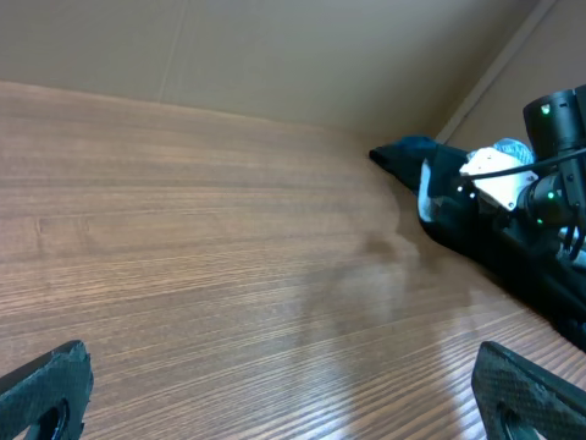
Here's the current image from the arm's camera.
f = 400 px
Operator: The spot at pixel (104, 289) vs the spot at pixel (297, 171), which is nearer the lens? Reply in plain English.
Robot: The spot at pixel (104, 289) is the nearer one.
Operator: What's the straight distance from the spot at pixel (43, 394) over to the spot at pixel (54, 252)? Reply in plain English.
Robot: I get 277mm.
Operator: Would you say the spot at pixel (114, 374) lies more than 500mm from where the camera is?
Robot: no
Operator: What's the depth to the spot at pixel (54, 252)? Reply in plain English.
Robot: I'd say 313mm.
